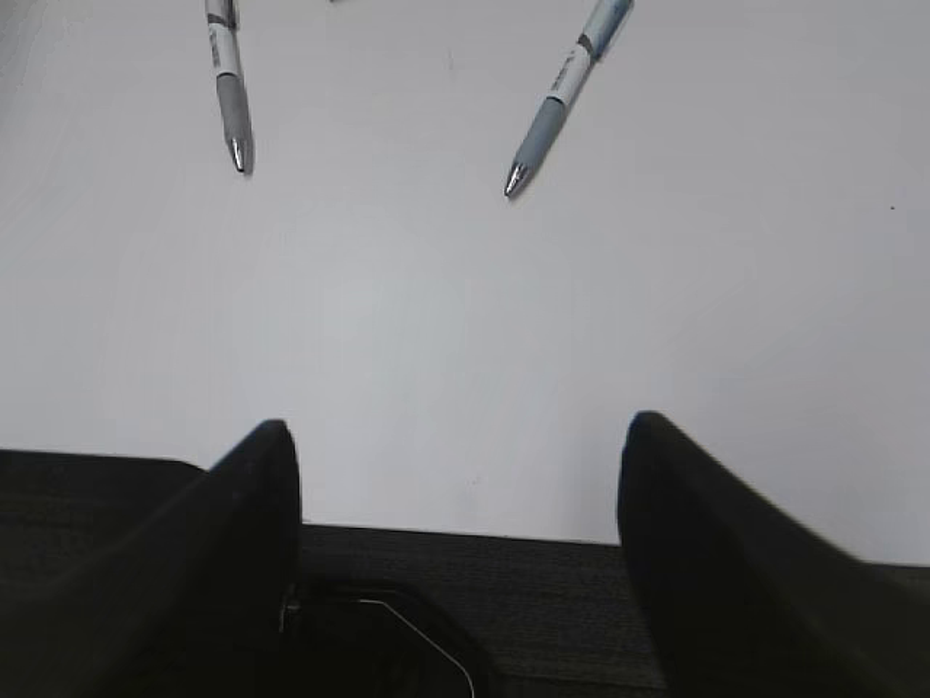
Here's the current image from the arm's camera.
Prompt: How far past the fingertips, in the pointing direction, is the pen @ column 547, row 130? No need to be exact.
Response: 25 cm.

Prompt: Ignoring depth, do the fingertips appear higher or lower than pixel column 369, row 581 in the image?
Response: Higher.

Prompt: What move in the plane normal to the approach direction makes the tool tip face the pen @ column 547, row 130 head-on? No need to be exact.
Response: Right 5 cm, up 1 cm.

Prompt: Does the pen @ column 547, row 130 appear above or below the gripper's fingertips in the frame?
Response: Above.

